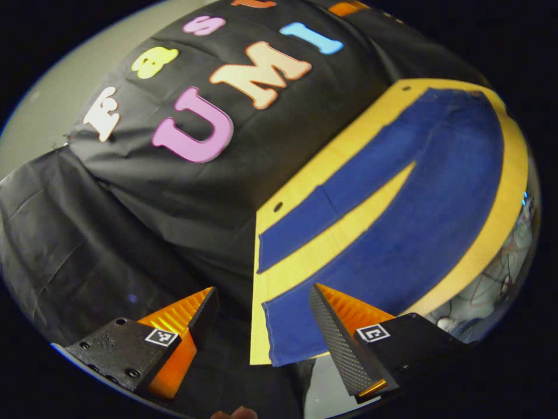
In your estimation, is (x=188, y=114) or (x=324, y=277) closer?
(x=324, y=277)

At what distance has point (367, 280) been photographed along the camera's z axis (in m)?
0.266

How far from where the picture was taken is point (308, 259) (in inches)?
16.47

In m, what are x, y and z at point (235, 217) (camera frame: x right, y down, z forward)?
(-0.205, 0.045, 0.850)

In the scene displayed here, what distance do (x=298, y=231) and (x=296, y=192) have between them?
236 mm

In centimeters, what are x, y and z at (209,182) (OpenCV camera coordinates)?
(-28.1, -12.7, 71.2)

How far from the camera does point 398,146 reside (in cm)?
42.4

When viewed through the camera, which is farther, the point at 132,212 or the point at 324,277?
the point at 132,212

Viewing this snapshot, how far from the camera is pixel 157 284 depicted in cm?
56.8

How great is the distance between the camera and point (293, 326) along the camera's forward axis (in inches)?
11.66

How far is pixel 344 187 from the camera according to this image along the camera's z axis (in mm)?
506

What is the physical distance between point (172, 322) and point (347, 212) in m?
0.428

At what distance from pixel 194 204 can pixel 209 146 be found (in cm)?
30.5

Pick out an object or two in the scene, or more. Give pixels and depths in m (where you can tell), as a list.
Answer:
- counter [499,215]
- cuff [290,338]: 0.275 m
- jeans [413,204]: 0.288 m

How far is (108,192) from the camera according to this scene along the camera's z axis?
585mm

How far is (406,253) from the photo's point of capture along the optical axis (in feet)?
0.796

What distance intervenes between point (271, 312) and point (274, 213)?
1.470ft

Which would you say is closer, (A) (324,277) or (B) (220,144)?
(A) (324,277)
